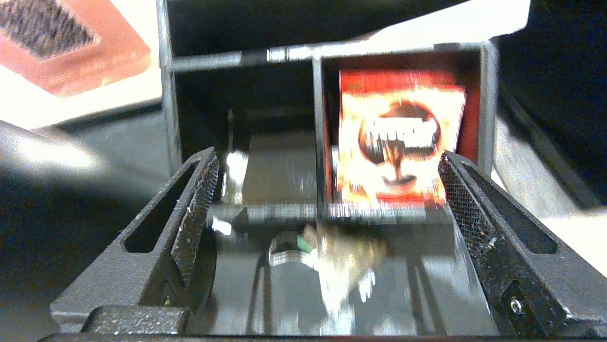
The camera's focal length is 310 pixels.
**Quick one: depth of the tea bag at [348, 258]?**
200 millimetres

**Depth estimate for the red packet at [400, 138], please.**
174 millimetres

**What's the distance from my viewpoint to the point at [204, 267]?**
209 millimetres

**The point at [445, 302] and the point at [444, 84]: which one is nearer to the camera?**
The point at [444, 84]

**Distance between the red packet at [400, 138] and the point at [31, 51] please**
249 millimetres

